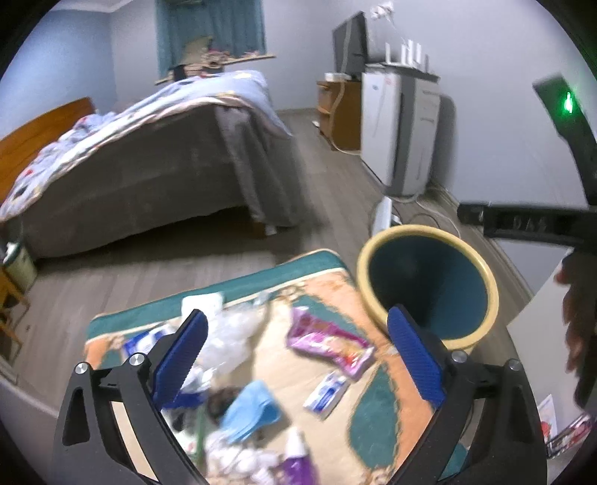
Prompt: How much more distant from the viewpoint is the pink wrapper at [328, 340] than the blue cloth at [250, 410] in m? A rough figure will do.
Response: 0.07 m behind.

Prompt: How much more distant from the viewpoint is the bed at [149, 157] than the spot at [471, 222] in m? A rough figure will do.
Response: 0.44 m behind.

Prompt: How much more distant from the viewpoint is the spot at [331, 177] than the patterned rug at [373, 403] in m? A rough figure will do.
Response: 0.96 m behind.

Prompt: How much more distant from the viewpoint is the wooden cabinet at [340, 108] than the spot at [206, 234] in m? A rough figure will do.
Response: 0.42 m behind.

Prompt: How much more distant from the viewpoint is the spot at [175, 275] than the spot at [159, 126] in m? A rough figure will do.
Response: 0.16 m behind.

